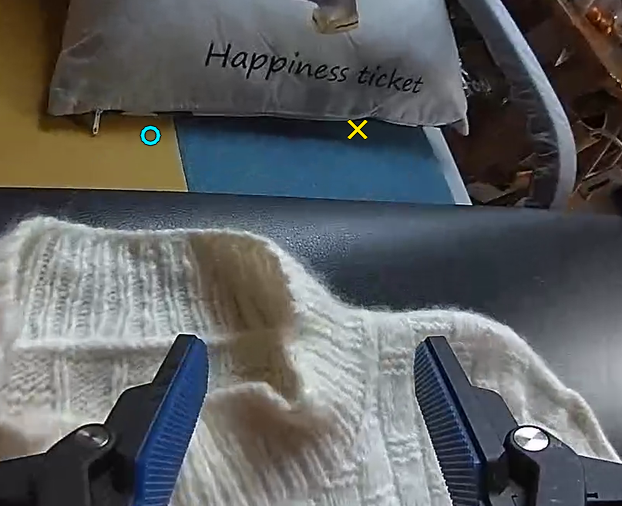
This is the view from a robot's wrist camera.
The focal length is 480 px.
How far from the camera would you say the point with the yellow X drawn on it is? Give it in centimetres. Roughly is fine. 56 cm
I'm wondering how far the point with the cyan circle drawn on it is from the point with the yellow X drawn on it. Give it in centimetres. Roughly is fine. 26 cm
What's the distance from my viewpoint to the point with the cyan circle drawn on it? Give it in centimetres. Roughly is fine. 40 cm
